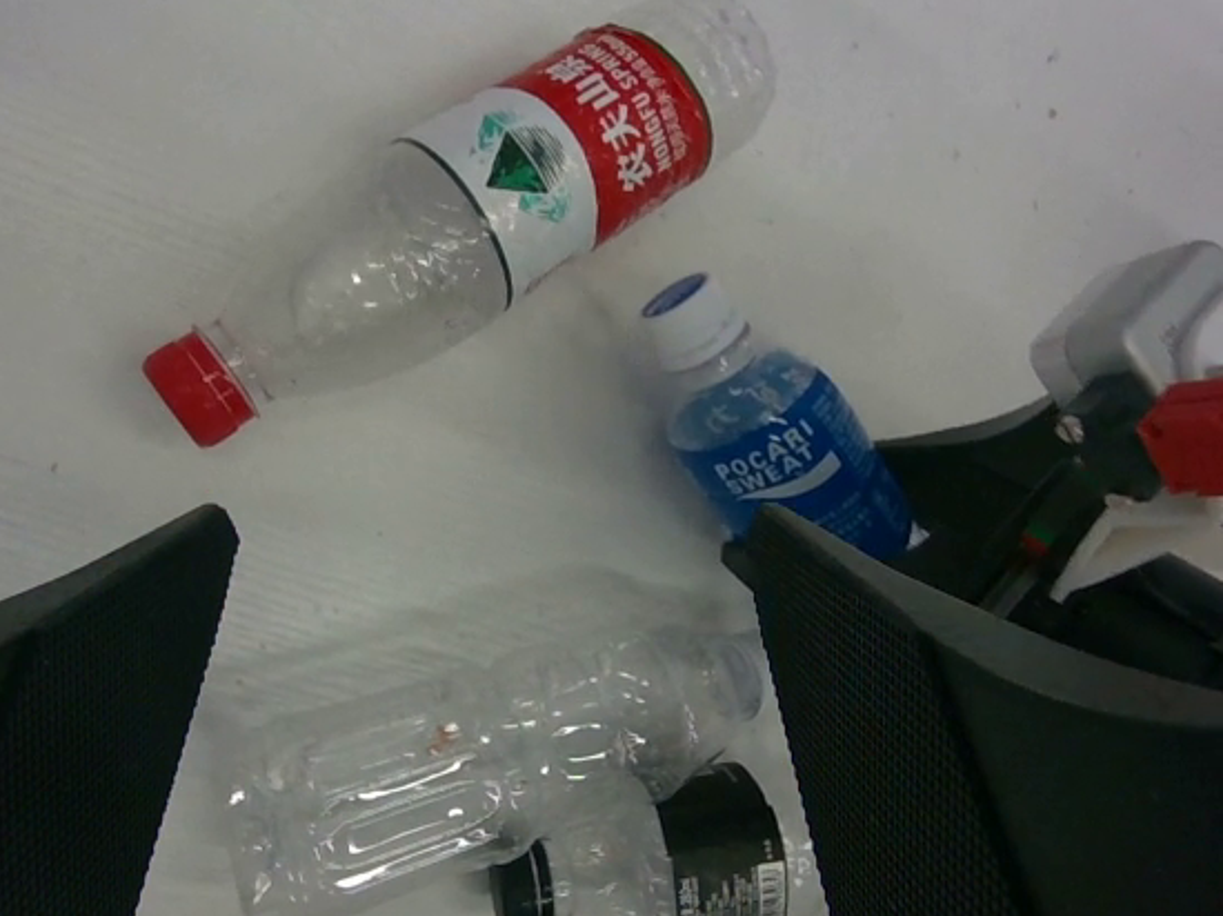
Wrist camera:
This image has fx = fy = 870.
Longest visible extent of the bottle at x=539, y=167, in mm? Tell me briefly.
I'd say 223 mm.
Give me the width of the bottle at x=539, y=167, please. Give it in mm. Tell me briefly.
roughly 59 mm
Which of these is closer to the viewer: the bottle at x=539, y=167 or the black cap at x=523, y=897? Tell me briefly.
Should be the bottle.
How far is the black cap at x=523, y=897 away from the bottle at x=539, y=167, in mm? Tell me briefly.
That's roughly 249 mm.
